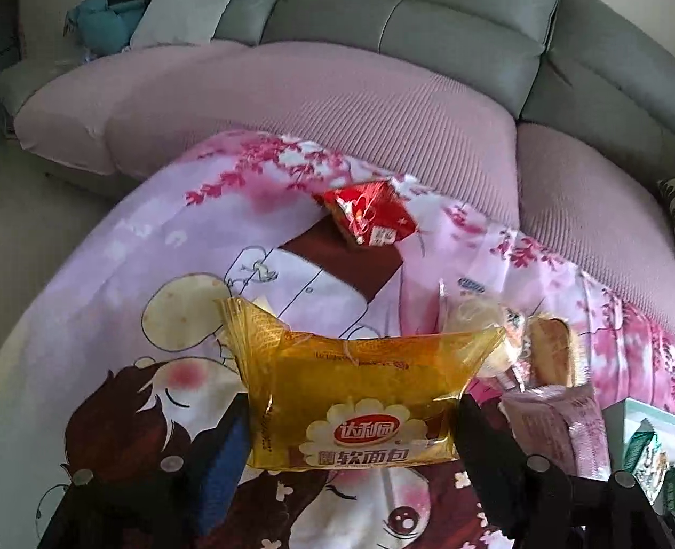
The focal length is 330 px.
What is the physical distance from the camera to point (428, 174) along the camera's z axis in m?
0.38

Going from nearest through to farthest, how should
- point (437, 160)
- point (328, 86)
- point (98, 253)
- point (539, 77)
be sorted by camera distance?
point (98, 253)
point (437, 160)
point (328, 86)
point (539, 77)

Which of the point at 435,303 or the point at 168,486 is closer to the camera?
the point at 168,486

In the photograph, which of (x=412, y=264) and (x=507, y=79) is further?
(x=507, y=79)

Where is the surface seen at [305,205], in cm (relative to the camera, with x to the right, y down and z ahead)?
(-2.9, -6.1, 28.8)

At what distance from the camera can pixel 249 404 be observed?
9.8cm

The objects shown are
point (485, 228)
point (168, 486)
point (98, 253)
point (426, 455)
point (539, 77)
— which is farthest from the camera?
point (539, 77)

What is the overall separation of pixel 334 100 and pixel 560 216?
380 mm

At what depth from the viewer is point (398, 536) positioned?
14.4cm

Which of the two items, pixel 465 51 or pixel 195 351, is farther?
pixel 465 51

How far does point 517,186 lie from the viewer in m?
0.46

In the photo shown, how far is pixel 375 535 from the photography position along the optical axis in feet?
0.47

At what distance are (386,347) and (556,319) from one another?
18.0 centimetres

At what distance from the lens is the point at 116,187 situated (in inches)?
24.70

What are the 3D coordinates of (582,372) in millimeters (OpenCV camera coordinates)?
(181, 67, 184)

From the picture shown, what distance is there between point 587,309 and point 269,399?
32.7 centimetres

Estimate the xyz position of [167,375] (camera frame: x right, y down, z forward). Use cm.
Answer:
(-10.8, 6.0, 18.0)

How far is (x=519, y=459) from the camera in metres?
0.07

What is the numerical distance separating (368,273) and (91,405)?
0.726 feet

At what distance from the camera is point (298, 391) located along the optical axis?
0.10m

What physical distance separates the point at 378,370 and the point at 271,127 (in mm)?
399

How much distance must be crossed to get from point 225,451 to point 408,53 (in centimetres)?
88.6

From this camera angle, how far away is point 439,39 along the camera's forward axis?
2.121ft
